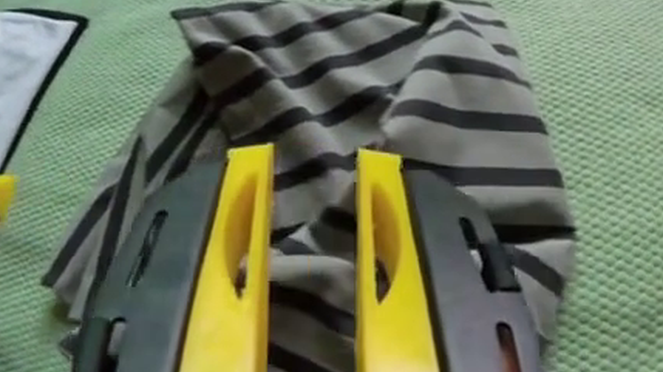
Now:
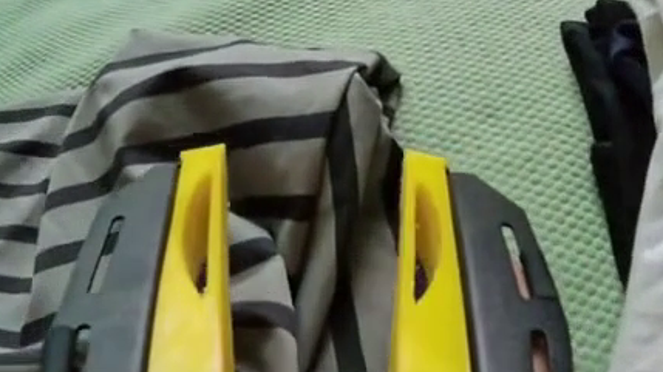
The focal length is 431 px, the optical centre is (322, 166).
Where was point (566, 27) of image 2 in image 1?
out of view
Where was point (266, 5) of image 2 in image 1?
out of view
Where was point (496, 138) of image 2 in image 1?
[653, 121]
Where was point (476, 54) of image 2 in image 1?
[636, 51]
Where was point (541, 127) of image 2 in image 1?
out of view
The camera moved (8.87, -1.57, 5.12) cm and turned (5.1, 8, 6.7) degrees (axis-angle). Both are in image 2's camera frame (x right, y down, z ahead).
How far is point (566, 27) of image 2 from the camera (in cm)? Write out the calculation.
In image 1: out of view, so can't triangulate
Depth ≈ 23.8 cm
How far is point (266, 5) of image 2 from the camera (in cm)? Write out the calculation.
In image 1: out of view, so can't triangulate
Depth ≈ 31.0 cm
